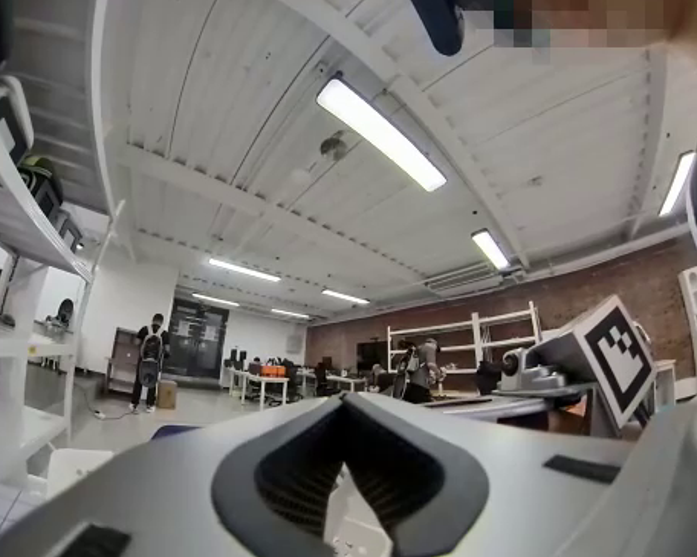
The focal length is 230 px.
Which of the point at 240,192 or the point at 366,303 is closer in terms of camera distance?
the point at 240,192

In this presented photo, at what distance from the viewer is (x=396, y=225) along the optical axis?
2915 millimetres

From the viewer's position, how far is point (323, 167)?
81.03 inches

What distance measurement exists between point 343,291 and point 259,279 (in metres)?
1.630

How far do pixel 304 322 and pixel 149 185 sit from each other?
3913 mm

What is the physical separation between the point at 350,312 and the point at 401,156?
370.1 cm

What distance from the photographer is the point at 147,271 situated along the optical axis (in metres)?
3.394

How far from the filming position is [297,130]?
1.682 meters

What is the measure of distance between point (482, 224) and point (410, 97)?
6.632ft

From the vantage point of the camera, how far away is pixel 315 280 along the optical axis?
4.496m

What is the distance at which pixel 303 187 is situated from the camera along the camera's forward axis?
2.298m

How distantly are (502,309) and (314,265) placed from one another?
3.270 m

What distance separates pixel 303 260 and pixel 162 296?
278.7cm

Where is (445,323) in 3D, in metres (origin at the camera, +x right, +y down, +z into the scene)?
(1.766, 0.807, 4.014)

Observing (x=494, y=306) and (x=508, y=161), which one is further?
(x=494, y=306)

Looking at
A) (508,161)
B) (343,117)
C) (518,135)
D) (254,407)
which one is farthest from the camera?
(254,407)

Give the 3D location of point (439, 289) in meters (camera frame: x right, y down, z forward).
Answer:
(1.636, 0.199, 4.038)

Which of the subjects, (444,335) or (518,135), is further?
(444,335)

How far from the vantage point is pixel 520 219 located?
2564 millimetres

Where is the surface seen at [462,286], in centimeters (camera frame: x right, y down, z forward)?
(199.0, 13.7, 385.4)

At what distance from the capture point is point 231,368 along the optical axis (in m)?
3.972

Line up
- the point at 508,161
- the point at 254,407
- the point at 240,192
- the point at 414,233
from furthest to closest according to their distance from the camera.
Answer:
the point at 254,407 → the point at 414,233 → the point at 240,192 → the point at 508,161

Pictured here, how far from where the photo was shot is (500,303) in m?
3.575
